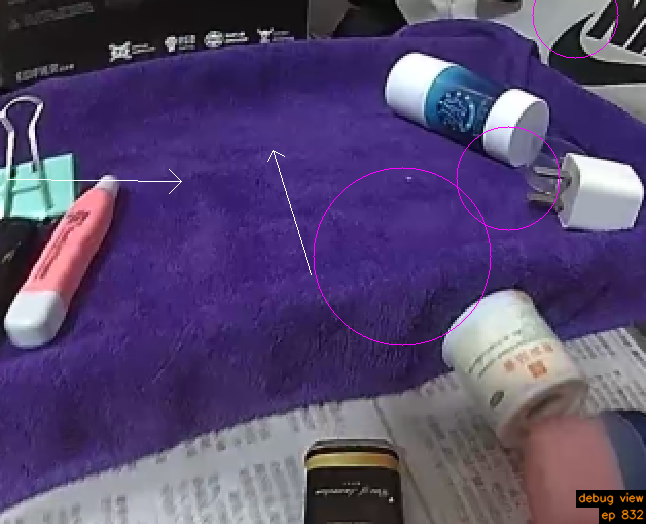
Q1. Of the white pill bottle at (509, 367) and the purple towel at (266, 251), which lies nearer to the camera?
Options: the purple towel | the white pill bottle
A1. the white pill bottle

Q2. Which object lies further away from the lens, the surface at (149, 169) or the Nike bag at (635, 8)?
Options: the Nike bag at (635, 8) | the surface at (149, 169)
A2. the Nike bag at (635, 8)

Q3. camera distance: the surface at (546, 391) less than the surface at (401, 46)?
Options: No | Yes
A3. Yes

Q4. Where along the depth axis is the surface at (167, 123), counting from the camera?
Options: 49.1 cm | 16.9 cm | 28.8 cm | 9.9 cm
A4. 28.8 cm

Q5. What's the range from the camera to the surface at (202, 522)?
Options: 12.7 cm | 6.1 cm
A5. 12.7 cm

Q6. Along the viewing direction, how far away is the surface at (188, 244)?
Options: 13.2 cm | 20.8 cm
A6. 20.8 cm

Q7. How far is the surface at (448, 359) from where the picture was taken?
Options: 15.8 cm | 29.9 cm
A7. 15.8 cm

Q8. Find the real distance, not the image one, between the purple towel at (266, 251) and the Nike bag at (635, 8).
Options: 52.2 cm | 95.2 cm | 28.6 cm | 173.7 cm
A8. 28.6 cm

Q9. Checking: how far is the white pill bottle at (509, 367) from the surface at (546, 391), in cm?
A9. 1.1 cm

